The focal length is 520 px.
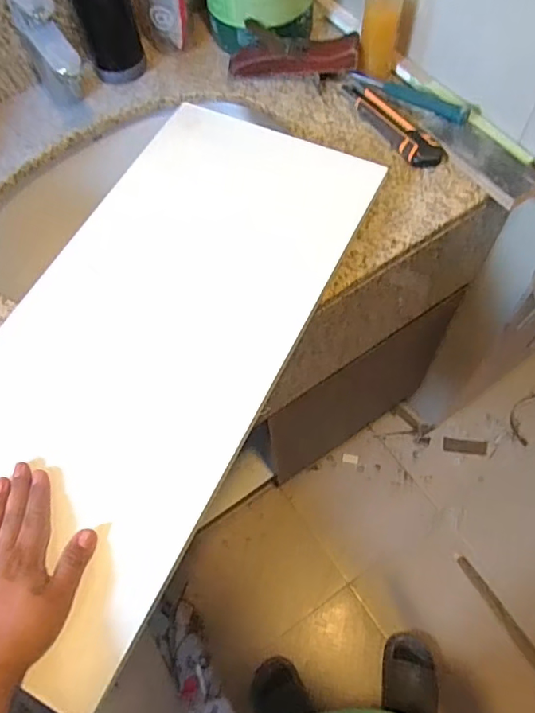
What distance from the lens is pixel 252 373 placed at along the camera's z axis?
0.55 metres

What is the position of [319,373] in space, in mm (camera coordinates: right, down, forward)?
(80, 26, 809)

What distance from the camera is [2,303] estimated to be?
0.65 metres

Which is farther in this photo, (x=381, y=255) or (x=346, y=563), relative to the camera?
(x=346, y=563)

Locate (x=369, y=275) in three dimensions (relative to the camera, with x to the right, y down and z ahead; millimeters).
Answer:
(127, -101, 652)

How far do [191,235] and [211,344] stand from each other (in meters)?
0.16

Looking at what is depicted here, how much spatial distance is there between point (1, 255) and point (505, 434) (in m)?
1.28

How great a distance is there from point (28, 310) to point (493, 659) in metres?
1.23

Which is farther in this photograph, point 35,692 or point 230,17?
point 230,17

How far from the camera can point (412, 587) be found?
131.9 centimetres

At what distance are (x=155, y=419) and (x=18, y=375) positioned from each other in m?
0.17

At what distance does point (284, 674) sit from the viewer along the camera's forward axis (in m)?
1.21

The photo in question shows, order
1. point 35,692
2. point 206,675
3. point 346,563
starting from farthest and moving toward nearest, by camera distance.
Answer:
point 346,563, point 206,675, point 35,692

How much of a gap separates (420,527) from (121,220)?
3.623 ft

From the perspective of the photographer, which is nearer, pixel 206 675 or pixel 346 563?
pixel 206 675

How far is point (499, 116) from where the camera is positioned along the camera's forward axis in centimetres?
70.4

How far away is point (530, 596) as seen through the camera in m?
1.25

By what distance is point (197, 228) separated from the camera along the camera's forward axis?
665mm

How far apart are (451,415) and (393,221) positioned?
934 mm

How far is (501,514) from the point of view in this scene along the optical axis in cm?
134.9

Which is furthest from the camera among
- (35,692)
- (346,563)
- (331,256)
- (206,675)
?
(346,563)

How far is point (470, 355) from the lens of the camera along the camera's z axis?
1113 mm

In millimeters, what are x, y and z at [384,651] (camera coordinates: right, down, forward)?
(271, 685, 1217)
